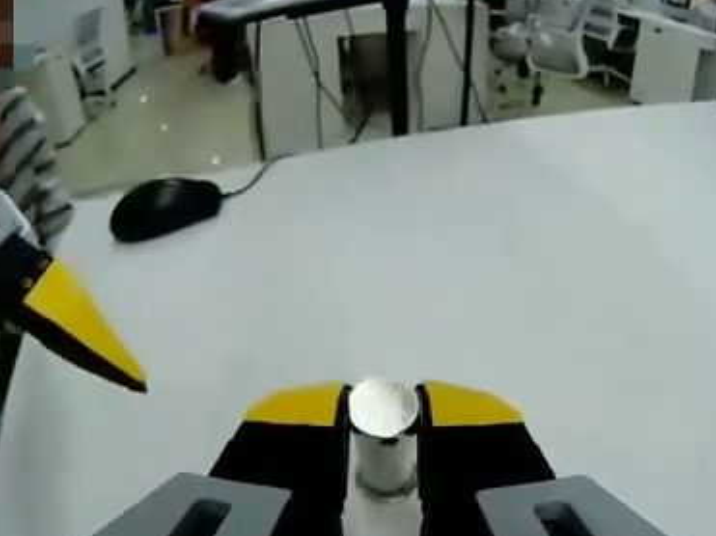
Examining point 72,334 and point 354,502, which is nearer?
point 72,334

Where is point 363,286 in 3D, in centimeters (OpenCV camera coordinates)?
(0.4, 1.3, 28.0)

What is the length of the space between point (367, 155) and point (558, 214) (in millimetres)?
207

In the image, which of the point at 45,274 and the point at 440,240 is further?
the point at 440,240

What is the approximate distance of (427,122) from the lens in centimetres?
193.2

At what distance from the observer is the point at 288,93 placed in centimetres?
173.4

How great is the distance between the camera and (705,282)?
243 mm

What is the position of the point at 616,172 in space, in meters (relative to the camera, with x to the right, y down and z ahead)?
(0.283, -0.095, 0.374)

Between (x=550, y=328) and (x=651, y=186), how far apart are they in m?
0.25

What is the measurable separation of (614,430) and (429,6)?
6.165 feet

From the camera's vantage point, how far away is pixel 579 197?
0.34m

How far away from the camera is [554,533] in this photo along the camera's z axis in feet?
0.17

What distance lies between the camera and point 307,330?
253 mm

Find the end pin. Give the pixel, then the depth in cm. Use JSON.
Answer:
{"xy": [385, 432], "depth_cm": 10.4}

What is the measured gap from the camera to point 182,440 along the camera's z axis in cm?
19.6

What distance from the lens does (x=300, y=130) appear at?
1856 mm

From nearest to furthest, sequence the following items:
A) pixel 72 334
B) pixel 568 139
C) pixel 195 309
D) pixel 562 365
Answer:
pixel 72 334 < pixel 562 365 < pixel 195 309 < pixel 568 139

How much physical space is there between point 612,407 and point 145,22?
574.4 cm
